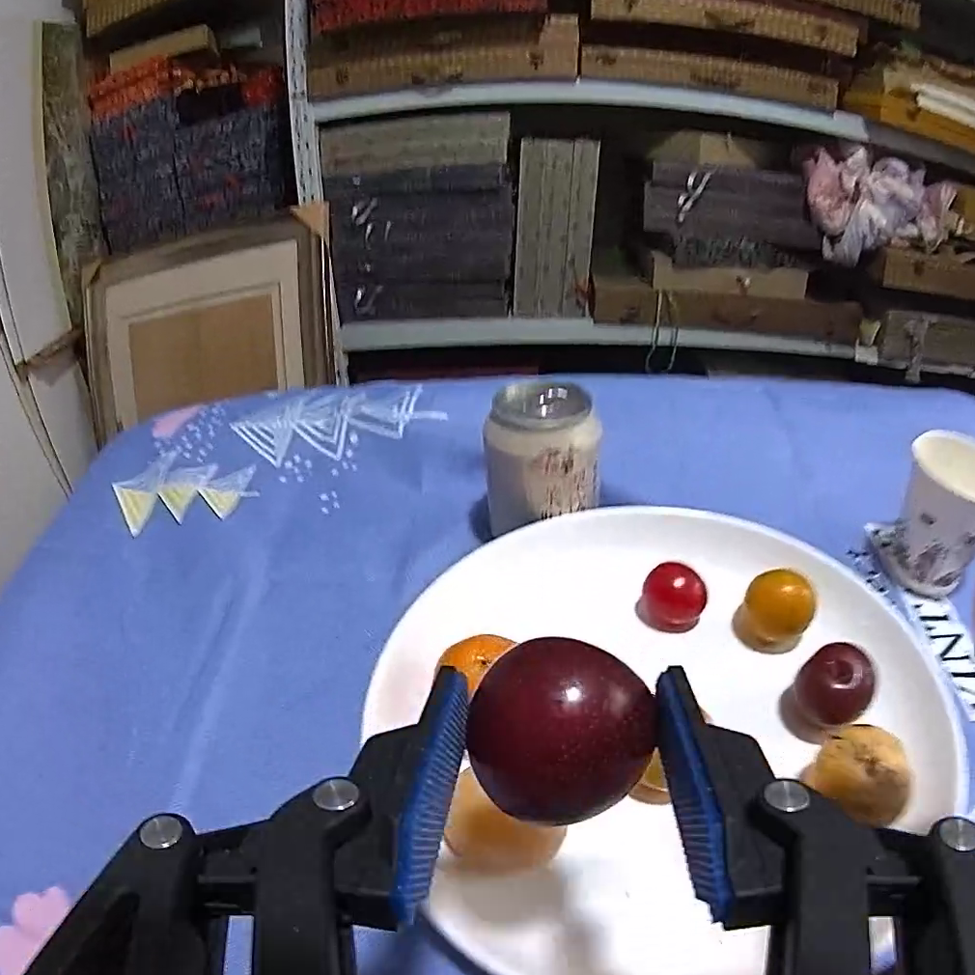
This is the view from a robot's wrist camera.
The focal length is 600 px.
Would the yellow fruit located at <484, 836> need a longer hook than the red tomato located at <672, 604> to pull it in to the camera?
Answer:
no
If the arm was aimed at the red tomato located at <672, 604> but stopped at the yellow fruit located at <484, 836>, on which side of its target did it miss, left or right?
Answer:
left
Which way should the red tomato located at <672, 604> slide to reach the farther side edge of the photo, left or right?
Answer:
left
